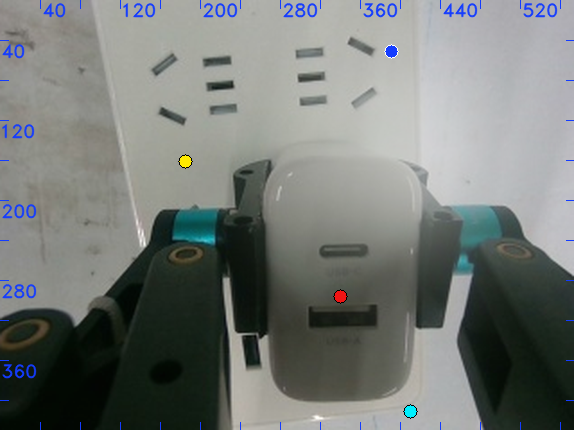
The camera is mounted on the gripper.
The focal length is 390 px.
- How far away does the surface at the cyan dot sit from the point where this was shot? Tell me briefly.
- About 17 centimeters from the camera.
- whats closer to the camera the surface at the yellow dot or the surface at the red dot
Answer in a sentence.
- The closer one is the surface at the red dot.
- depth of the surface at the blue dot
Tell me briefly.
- Looks like 11 centimeters.
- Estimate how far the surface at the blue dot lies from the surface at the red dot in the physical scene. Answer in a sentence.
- They're about 7 centimeters apart.
